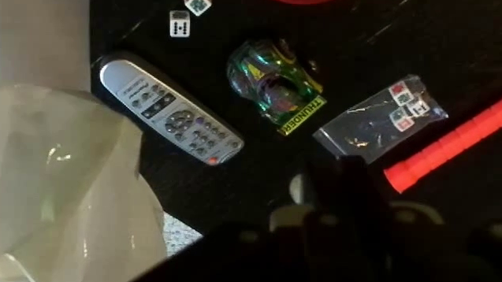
[request] Turn this picture upside down. Is the remote seen at [173, 111] then on the right or left of the toy car seen at [273, 79]?
[reply] right
[request] In pixel coordinates with the origin at the top-left and y increasing downward, which has the larger y value: the racket seen at [473, 132] or the toy car seen at [273, 79]?
[reply] the racket
[request] If the remote seen at [173, 111] were pulled directly toward the toy car seen at [273, 79], would it move to the left or right in the image?
[reply] right
